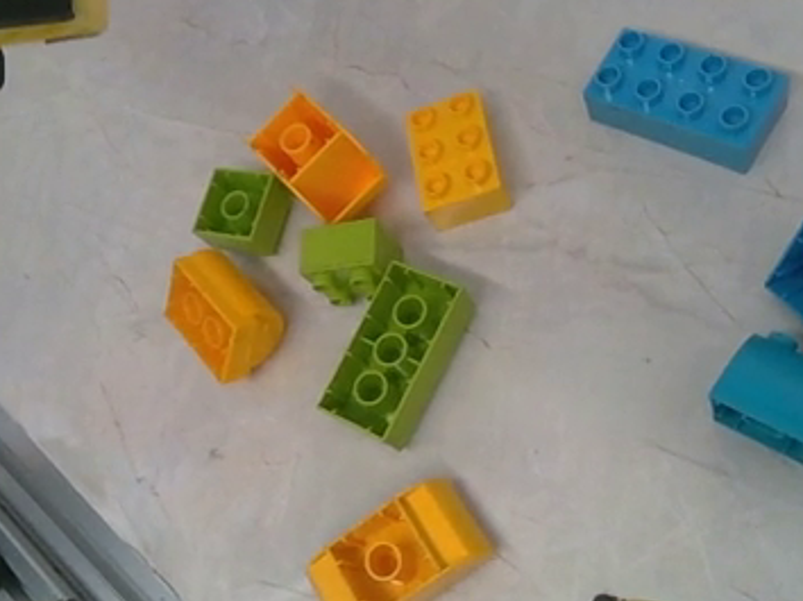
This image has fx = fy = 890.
### A box must be placed so both the green lego @ 416,320 and the hollow-side-up yellow-orange lego @ 230,323 are to its right in the image. Which one should it sit just beside, the green lego @ 416,320 or the hollow-side-up yellow-orange lego @ 230,323?
The hollow-side-up yellow-orange lego.

### If the goal is to get the hollow-side-up yellow-orange lego @ 230,323 nearer the photo's vertical midline, should I tap its right or left side?
Left.

